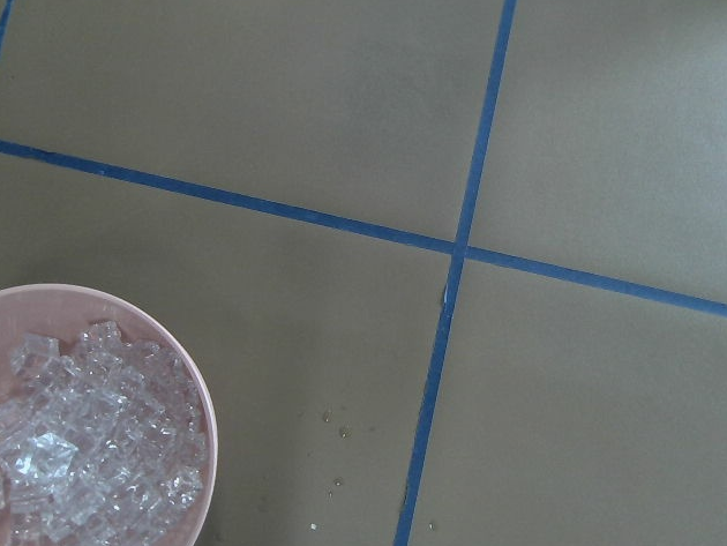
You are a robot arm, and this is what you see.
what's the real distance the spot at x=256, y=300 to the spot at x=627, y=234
30.7 cm
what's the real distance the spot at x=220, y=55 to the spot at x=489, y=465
39.4 cm
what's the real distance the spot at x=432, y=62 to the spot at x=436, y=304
20.4 cm
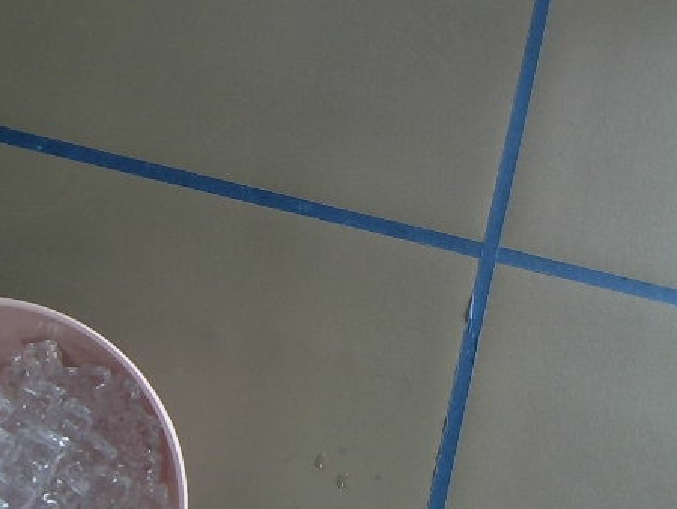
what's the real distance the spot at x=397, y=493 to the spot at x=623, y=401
15.4 cm
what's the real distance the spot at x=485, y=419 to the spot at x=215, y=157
23.7 cm
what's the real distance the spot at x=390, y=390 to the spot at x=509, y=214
13.7 cm
